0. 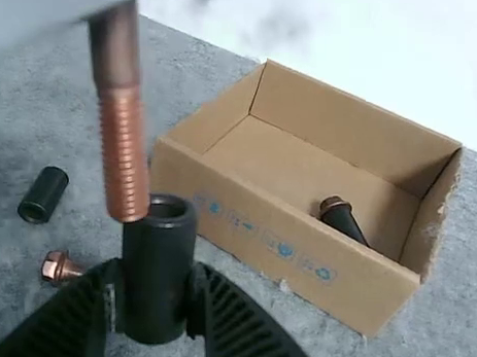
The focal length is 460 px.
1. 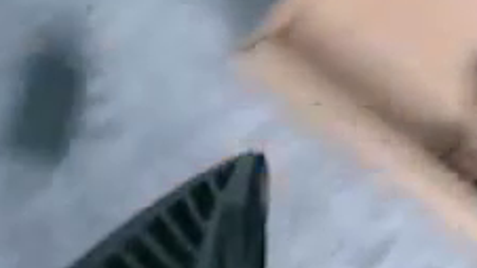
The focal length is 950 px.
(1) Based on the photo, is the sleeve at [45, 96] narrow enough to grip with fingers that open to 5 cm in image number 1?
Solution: Yes.
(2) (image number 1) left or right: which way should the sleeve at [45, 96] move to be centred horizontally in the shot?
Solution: right
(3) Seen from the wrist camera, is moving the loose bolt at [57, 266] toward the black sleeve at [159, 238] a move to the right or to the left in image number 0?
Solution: right
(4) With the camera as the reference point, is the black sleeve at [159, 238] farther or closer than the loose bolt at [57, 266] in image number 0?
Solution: closer
